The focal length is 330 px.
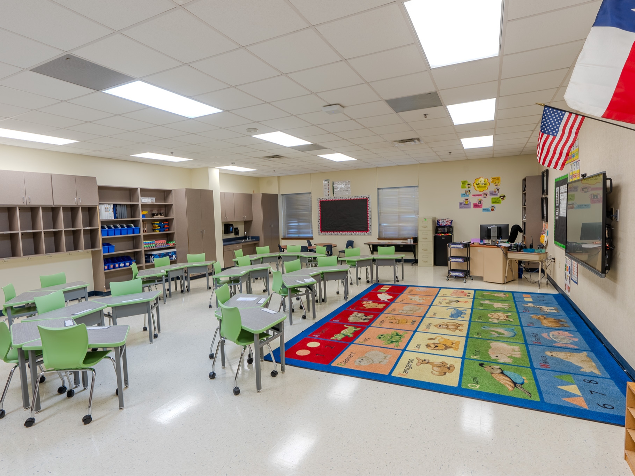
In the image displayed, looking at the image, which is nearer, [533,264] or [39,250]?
[39,250]

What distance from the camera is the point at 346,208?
11.7 meters

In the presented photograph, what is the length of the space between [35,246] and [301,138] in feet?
19.2

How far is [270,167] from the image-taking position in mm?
10192

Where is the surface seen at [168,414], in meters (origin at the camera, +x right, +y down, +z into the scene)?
(-1.37, 1.63, 3.04)

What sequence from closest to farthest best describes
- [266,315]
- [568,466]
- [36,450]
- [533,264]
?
[568,466] → [36,450] → [266,315] → [533,264]

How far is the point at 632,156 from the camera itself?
10.5ft

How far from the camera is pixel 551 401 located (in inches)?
117

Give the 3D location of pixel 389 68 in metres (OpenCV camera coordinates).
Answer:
(0.75, -1.76, 3.43)

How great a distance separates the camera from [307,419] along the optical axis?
114 inches

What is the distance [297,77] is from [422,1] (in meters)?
1.54

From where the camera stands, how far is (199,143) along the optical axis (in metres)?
6.59

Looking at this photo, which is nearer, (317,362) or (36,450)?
(36,450)

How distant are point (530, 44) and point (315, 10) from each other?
2.00m

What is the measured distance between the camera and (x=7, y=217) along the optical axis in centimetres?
636

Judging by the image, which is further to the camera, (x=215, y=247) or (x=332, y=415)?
(x=215, y=247)

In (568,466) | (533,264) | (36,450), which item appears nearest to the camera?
(568,466)

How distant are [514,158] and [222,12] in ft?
30.8

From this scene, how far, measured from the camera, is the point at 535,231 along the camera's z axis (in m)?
8.65

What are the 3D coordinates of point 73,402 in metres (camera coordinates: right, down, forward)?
(-2.43, 1.65, 3.30)

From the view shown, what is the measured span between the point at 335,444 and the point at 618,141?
4221 millimetres

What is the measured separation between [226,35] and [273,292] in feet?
16.2

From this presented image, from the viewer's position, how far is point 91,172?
7.61m
